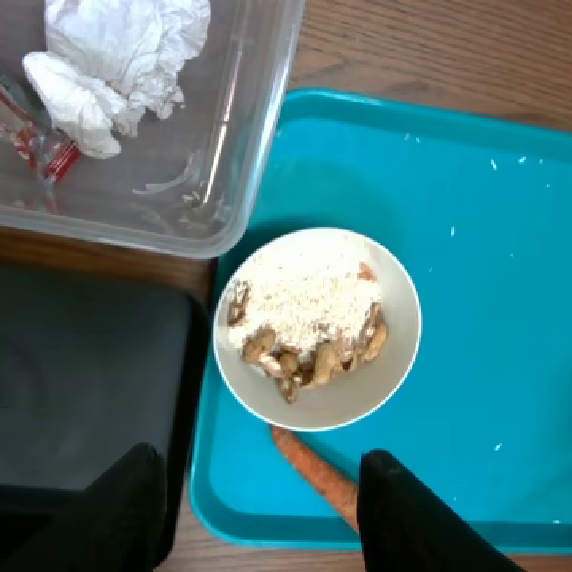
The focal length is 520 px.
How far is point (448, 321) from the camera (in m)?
0.352
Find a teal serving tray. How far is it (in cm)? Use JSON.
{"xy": [556, 232], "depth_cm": 35.0}
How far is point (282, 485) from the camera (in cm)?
36.1
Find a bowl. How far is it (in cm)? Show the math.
Location: (337, 404)
Opposite edges: (213, 328), (420, 328)
Span in pixels = 420 - 213 = 207 px
Real span ≈ 12.1 cm
Depth = focal length · real span / span in pixels = 520 · 12.1 / 207 = 30.4 cm
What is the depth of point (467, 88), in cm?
32.1
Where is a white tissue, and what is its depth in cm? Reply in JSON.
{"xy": [123, 42], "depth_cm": 25.1}
